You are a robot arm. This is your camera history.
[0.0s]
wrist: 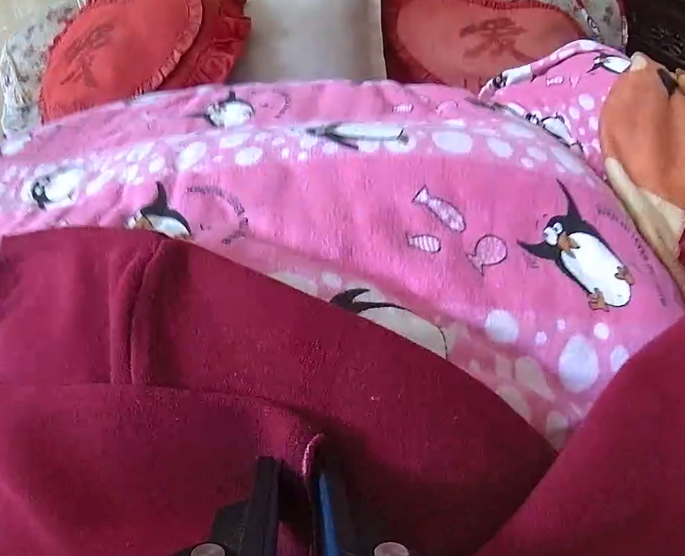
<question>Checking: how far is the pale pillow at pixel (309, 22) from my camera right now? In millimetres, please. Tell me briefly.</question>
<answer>561 mm or so.</answer>
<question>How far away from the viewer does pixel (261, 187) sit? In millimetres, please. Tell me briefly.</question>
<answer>About 187 mm.</answer>
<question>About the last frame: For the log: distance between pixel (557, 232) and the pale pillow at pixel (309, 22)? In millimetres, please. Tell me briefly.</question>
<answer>roughly 553 mm</answer>
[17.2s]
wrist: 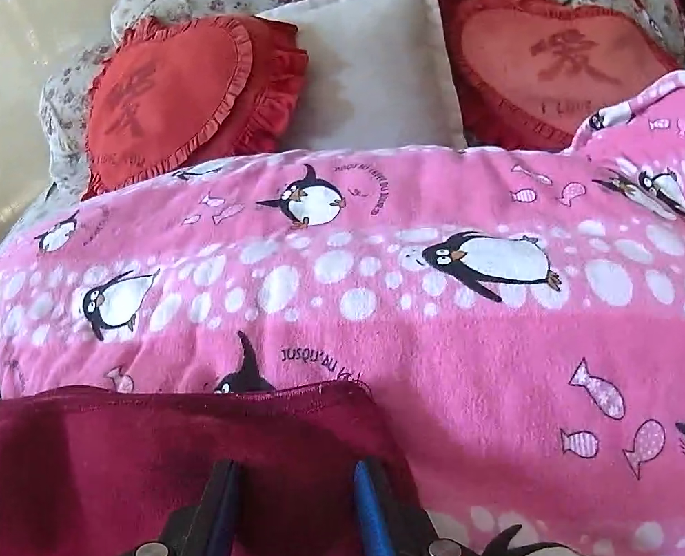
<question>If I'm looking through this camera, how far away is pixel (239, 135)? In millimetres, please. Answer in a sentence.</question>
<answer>It's roughly 494 mm from the lens.</answer>
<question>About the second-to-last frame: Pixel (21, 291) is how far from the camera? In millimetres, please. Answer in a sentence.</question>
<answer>I'd estimate 156 mm.</answer>
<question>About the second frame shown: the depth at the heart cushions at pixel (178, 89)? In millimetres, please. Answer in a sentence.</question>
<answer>I'd estimate 496 mm.</answer>
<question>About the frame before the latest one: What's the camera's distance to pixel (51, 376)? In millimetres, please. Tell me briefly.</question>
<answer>About 135 mm.</answer>
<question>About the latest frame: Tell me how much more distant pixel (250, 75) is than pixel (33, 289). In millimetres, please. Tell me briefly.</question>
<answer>About 245 mm further away.</answer>
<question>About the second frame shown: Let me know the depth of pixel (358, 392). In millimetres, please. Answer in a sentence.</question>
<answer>Pixel (358, 392) sits about 134 mm away.</answer>
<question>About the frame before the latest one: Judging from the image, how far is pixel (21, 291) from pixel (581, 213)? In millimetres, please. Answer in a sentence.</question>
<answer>That's roughly 258 mm.</answer>
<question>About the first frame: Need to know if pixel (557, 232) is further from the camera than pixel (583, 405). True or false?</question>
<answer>true</answer>
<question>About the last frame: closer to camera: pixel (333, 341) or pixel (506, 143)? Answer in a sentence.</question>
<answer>Pixel (333, 341) is closer to the camera.</answer>
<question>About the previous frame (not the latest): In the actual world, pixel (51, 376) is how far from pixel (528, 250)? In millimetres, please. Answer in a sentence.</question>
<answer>I'd say 200 mm.</answer>
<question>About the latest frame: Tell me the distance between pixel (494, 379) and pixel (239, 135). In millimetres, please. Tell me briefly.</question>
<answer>Roughly 454 mm in a straight line.</answer>
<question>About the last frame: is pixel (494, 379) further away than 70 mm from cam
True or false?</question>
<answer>true</answer>
